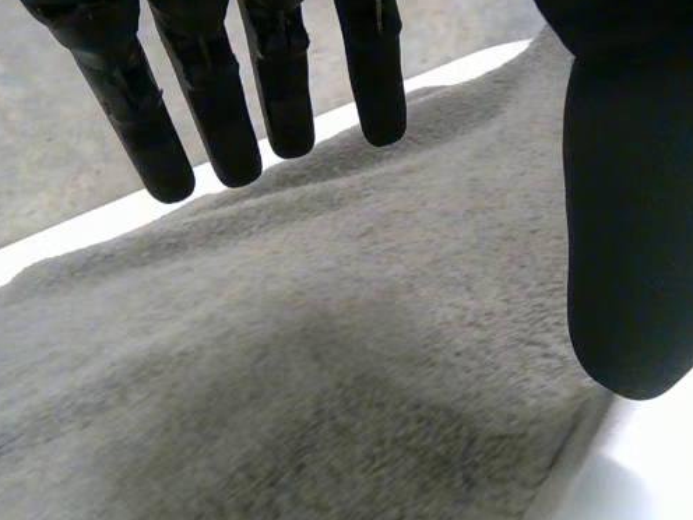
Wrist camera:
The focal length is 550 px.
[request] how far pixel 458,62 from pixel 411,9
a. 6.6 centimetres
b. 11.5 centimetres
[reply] b
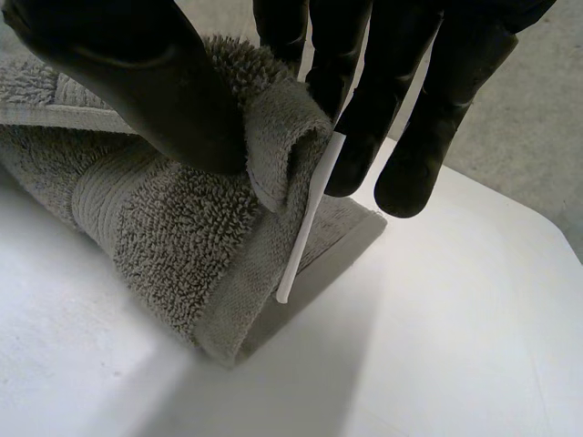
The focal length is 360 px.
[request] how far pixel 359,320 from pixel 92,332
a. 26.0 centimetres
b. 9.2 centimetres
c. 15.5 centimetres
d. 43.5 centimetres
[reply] c
